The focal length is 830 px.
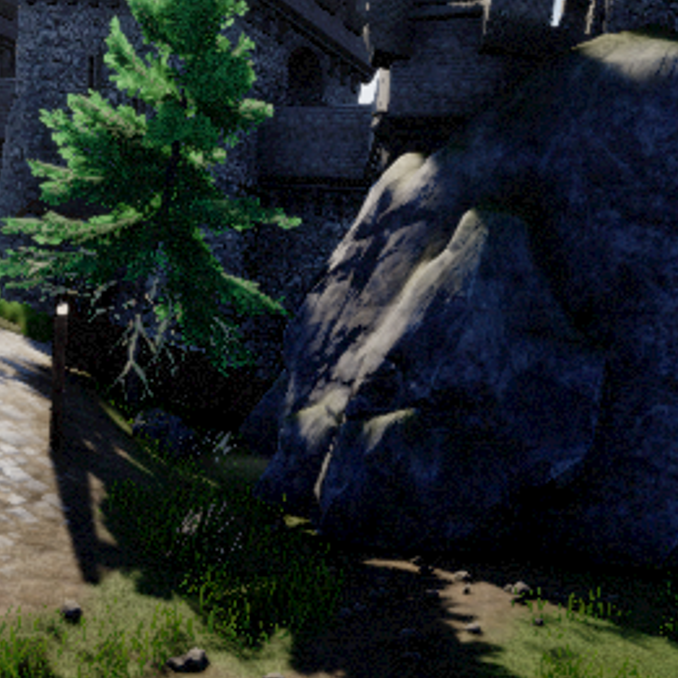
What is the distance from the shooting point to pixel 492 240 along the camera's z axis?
49.4 feet

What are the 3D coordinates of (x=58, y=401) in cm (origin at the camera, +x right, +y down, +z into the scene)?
(-391, 103, 1334)

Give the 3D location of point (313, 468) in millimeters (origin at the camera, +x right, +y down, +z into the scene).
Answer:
(-385, 2435, 15575)

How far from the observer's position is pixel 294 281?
34648 mm

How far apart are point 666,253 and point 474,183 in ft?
13.7

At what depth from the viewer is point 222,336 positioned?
1869 cm

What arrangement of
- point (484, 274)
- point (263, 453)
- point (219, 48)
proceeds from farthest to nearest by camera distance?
point (263, 453), point (219, 48), point (484, 274)

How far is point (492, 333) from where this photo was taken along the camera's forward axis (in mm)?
14200

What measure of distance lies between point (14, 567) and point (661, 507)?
957 cm

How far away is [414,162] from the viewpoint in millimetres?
19030

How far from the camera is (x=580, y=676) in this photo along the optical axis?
8.30m

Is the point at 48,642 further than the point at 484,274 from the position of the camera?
No

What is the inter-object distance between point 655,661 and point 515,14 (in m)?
14.2

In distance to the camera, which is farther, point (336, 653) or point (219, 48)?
point (219, 48)

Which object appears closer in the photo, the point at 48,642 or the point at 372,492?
the point at 48,642

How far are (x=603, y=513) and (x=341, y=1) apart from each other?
30.1 meters

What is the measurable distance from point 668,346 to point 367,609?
24.5ft

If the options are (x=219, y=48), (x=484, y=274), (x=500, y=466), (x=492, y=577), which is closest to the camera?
(x=492, y=577)

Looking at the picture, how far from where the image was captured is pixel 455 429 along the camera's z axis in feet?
44.9

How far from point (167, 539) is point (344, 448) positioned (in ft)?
12.2

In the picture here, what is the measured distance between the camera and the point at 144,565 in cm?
1100

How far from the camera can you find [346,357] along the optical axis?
16602 millimetres

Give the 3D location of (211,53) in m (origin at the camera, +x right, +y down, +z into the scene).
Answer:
(-2.15, -5.30, 17.96)
